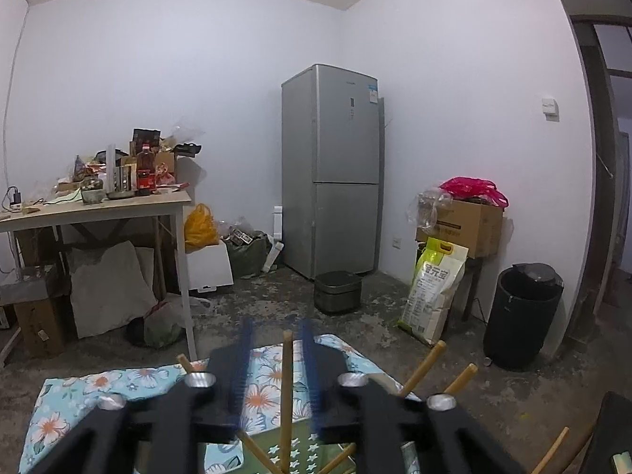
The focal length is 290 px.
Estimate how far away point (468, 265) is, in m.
1.41
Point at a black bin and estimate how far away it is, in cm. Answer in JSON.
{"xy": [522, 313], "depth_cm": 92.7}
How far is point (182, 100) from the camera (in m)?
2.04
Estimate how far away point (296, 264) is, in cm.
238.0
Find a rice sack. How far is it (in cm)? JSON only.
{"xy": [437, 290], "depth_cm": 129.8}
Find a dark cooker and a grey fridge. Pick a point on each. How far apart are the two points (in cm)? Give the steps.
Dark cooker: at (337, 292), depth ≈ 166.1 cm
Grey fridge: at (333, 171), depth ≈ 200.6 cm
Offset across the image ≈ 81.5 cm
Depth offset = 200.6 - 166.1 = 34.5 cm
Total distance = sqrt(offset across the image^2 + depth offset^2) = sqrt(81.5^2 + 34.5^2) = 88.5 cm
